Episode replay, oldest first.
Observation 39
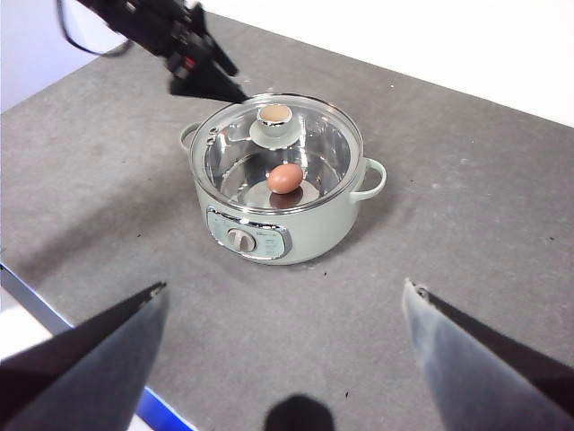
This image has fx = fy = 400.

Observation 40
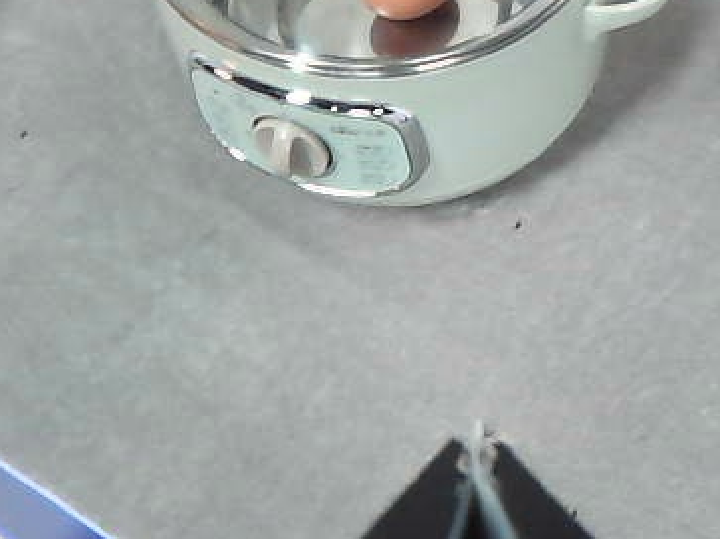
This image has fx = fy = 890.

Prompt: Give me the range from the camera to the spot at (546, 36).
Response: 40.3 cm.

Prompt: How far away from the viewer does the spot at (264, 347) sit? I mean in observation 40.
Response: 49.0 cm.

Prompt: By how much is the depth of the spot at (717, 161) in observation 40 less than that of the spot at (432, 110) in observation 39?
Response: 30.0 cm.

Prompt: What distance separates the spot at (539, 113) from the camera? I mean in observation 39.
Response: 77.7 cm.

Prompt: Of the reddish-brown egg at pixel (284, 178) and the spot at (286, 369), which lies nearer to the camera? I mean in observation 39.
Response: The spot at (286, 369).

